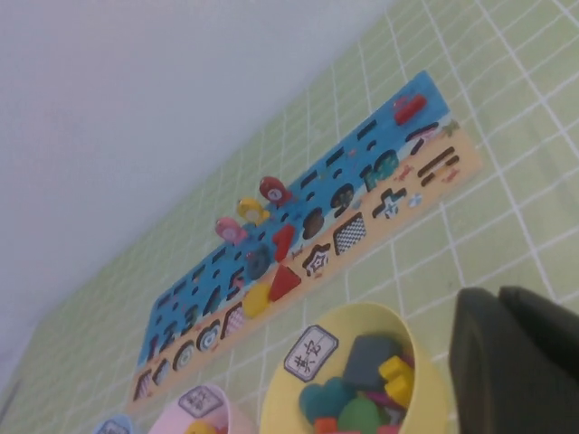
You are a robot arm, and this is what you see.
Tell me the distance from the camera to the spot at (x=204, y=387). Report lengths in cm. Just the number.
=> 42.8
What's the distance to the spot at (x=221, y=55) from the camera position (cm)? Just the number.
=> 75.9
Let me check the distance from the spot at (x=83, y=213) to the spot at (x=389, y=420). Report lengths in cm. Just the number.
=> 75.3
